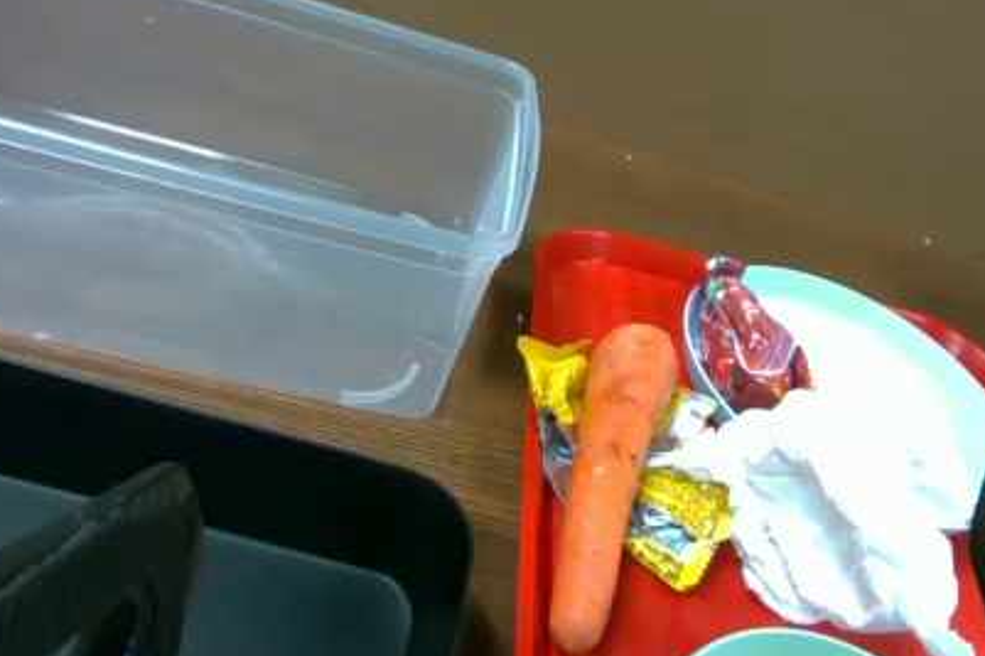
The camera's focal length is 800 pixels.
<question>How deep is the carrot at (632, 377) relative to the fingertips, in the gripper's pointing direction? (Unit: centimetres)</question>
<answer>20</answer>
<question>You're trying to reach the carrot at (632, 377). Move left or right?</question>
<answer>right</answer>
